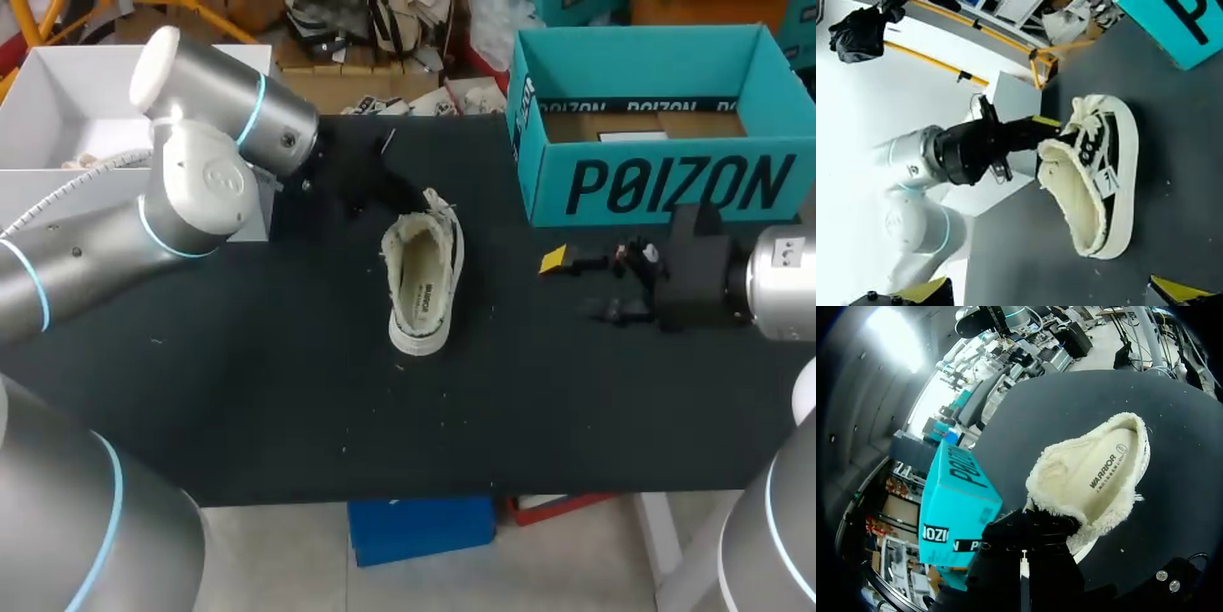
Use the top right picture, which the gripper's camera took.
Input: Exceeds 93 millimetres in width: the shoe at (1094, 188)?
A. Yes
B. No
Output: A. Yes
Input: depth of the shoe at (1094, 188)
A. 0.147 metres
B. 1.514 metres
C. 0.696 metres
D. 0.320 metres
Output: D. 0.320 metres
